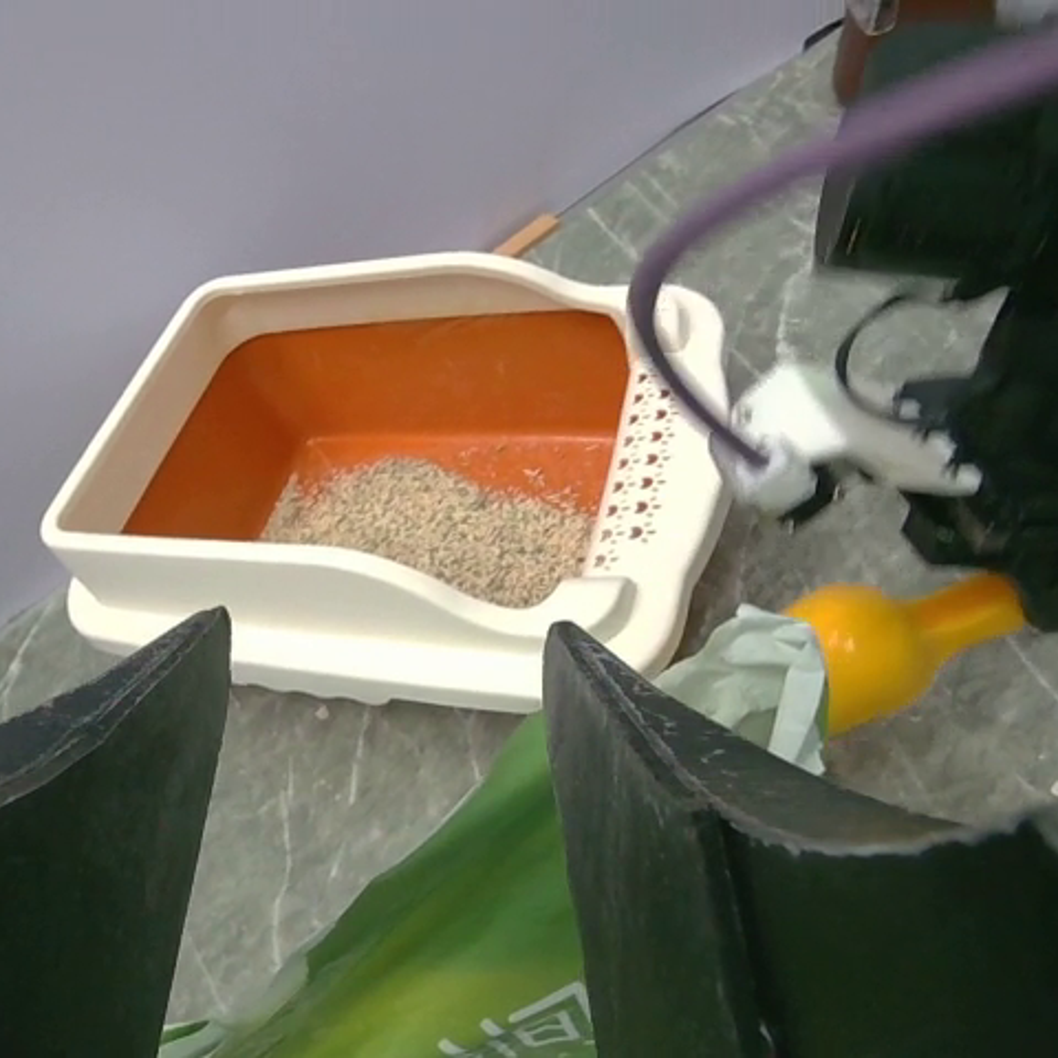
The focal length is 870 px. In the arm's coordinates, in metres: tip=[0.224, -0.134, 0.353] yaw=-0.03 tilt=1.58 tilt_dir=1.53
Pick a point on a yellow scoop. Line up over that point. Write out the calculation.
Yellow scoop: at (887, 649)
Spot straight below the gripper: (654, 1030)
Gap right in the image ≈ 0.125 m
Gap up in the image ≈ 0.104 m
Image right, in the arm's axes = (cos(yaw), sin(yaw)) = (cos(-0.03), sin(-0.03)) = (1.000, -0.030)
Image up, in the arm's axes = (-sin(yaw), cos(yaw)) = (0.030, 1.000)
Move = gap right × image right + gap up × image up = 0.125 × (1.000, -0.030) + 0.104 × (0.030, 1.000) = (0.128, 0.100) m
New position = tip + move = (0.224, -0.134) + (0.128, 0.100) = (0.352, -0.034) m
Length of the move = √(0.128² + 0.100²) = 0.162 m
Already lined up (within 0.02 m)? 0.162 ≥ 0.02, so no
